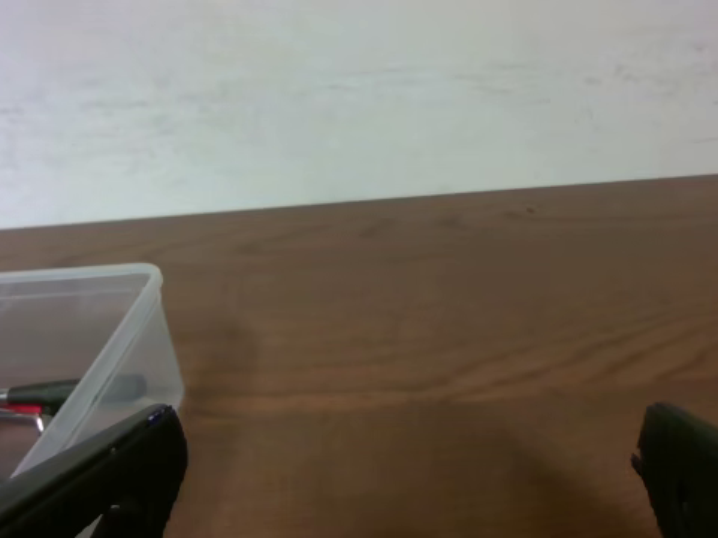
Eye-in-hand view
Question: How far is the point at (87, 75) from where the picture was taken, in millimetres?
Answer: 543

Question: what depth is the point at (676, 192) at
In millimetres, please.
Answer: 565

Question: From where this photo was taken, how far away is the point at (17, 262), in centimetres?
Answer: 56

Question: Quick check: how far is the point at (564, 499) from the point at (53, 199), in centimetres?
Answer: 64

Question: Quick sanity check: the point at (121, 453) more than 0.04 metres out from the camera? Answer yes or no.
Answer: yes

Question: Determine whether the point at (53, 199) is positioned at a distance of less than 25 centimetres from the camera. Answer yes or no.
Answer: no

